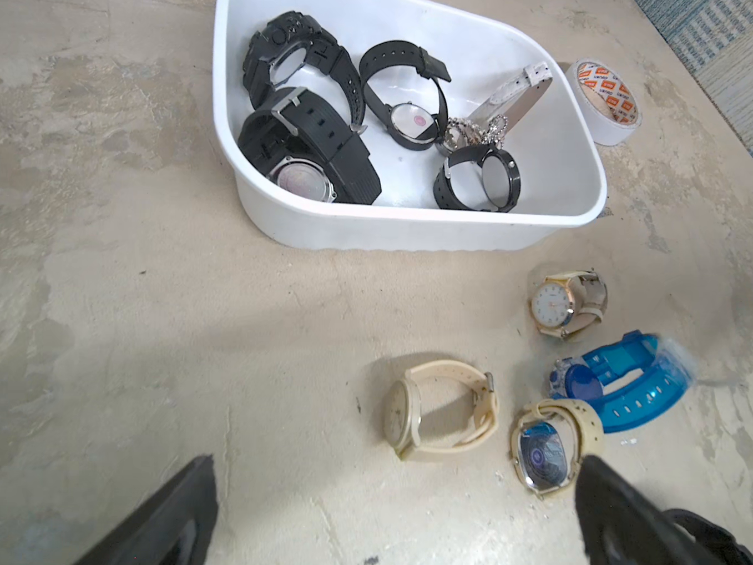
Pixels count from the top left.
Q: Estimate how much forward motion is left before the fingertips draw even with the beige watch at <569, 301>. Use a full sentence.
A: Ignoring sideways offset, the beige watch at <569, 301> is ahead of the fingertips along the approach axis by 14.3 cm.
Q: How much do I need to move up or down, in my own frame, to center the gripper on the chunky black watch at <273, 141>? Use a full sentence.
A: From the hand camera's perspective, the chunky black watch at <273, 141> is offset from the gripper centerline by 5.2 cm up.
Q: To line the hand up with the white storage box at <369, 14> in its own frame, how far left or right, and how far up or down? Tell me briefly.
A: Shift 1.9 cm left and 11.3 cm up.
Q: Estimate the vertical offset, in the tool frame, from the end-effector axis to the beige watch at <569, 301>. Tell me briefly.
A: It's 4.4 cm down.
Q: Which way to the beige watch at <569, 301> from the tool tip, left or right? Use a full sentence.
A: Relative to my fingers, the beige watch at <569, 301> is on my right.
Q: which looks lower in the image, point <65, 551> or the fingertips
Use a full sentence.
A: Point <65, 551> is lower in the image.
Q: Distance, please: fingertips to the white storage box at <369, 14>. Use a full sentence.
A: From the fingertips, the distance to the white storage box comes to 26.1 cm.
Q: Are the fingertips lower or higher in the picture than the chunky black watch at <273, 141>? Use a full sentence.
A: The fingertips are lower in the picture.
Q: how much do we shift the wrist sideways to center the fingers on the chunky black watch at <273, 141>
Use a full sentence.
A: The TCP must translate sideways to align with the chunky black watch at <273, 141>, by 6.5 cm left.
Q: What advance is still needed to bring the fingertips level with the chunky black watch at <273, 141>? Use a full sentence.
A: The approach-axis offset between the TCP and the chunky black watch at <273, 141> is 13.7 cm.
